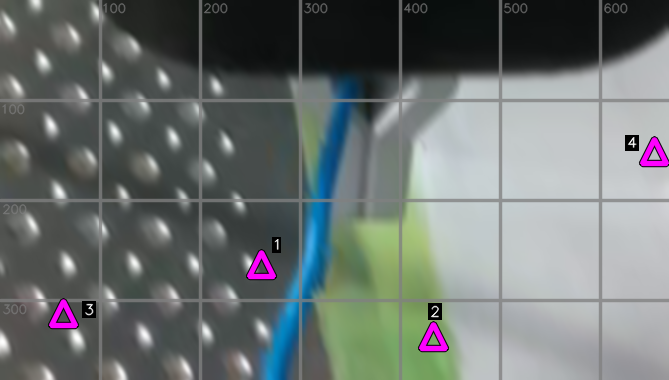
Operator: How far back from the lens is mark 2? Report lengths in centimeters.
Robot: 34.1 cm
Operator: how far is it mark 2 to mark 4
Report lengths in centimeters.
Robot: 20.2 cm
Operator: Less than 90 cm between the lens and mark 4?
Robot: yes
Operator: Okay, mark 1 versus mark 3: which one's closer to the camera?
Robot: mark 3
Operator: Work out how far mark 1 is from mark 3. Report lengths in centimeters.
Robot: 6.8 cm
